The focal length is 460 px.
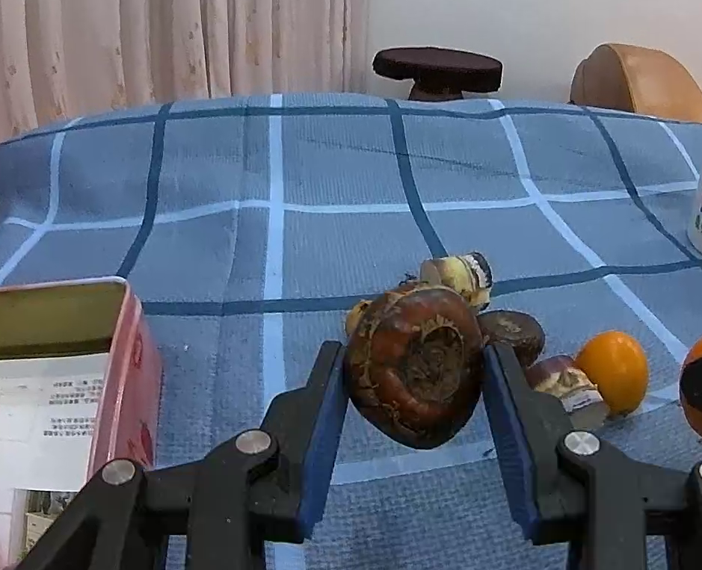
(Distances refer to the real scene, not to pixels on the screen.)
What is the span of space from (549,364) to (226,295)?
0.577 feet

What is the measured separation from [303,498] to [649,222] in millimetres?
372

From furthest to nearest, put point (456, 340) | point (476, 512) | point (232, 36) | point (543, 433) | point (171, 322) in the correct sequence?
point (232, 36) > point (171, 322) > point (476, 512) > point (456, 340) > point (543, 433)

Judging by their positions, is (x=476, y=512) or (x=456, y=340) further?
(x=476, y=512)

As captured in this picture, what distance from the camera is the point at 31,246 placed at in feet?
0.973

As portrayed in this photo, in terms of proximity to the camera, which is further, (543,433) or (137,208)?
(137,208)

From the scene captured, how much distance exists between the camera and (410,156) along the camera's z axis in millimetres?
368

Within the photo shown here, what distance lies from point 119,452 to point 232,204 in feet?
0.738

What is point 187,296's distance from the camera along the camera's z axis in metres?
0.258

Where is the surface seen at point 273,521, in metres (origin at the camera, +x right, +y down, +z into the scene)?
(-0.014, 0.040, 0.070)

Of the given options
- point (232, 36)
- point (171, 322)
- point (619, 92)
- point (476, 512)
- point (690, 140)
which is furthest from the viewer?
point (232, 36)

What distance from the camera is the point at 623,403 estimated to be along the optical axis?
0.174 m

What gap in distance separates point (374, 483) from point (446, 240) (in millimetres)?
185

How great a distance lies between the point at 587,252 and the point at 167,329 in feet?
0.893

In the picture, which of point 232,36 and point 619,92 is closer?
point 619,92

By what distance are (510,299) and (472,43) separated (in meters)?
2.424

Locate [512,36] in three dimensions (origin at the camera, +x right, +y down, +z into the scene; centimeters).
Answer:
(84.7, -133.8, 210.6)

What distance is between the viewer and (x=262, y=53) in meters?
1.594

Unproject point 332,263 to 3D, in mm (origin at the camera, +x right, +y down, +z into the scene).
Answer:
(-11, -13, 281)

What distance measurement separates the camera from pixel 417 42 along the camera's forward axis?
228.6 centimetres

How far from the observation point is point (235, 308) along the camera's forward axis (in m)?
0.250

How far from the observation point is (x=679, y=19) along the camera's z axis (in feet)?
5.425

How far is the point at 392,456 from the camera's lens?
0.177m
